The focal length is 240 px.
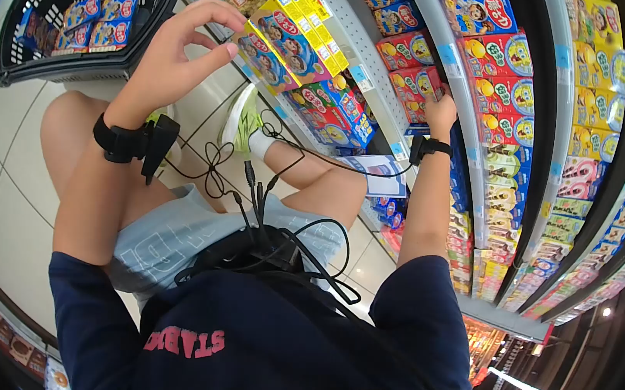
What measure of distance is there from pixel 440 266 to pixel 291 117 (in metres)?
0.703

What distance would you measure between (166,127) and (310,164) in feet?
1.599

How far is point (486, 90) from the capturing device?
0.361 m

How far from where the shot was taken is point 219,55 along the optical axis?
0.577 feet

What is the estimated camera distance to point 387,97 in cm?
61.2

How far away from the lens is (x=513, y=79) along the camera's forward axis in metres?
0.295

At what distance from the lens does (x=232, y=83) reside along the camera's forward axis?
0.782 metres

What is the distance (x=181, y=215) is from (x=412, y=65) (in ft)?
2.107

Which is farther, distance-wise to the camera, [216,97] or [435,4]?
[216,97]

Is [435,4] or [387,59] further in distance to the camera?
[387,59]

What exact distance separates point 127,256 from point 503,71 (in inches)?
27.84

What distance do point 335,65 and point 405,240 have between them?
419 millimetres

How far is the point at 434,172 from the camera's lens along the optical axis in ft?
1.405

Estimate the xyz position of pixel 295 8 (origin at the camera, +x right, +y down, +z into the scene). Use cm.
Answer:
(-3.7, -40.6, 40.2)

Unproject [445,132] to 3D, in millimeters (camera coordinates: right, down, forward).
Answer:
(289, -131, 444)

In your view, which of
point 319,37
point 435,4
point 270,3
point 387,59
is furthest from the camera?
point 387,59

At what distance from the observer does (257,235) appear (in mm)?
362

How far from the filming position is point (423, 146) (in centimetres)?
48.0

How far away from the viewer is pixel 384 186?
2.902 feet

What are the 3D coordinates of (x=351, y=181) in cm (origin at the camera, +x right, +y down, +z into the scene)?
(11.4, -3.7, 68.1)

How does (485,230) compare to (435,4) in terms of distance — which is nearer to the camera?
(435,4)

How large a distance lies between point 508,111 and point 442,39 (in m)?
0.213

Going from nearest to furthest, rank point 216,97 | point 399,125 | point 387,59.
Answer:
point 387,59 → point 399,125 → point 216,97
